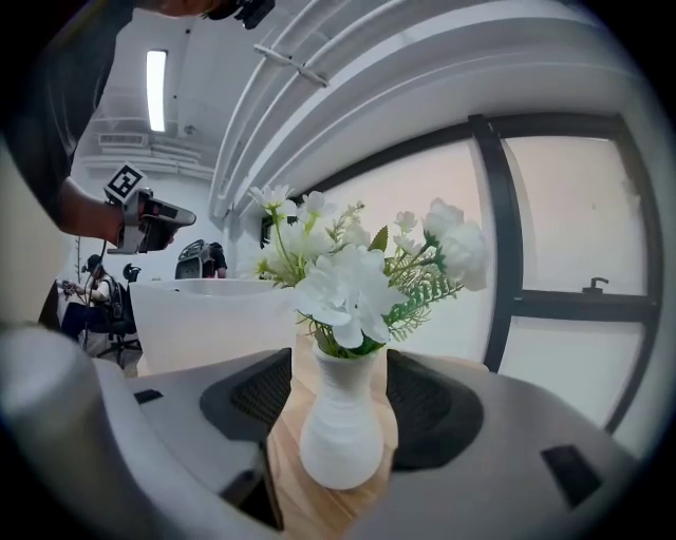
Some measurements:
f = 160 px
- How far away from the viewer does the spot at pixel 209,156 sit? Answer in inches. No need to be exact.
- 80 inches
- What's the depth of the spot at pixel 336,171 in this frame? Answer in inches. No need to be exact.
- 44 inches
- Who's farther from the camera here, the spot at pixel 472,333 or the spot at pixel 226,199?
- the spot at pixel 226,199
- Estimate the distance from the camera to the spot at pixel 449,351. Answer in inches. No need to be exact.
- 26 inches
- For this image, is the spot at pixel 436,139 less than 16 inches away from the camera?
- no
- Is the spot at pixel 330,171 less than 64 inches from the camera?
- yes
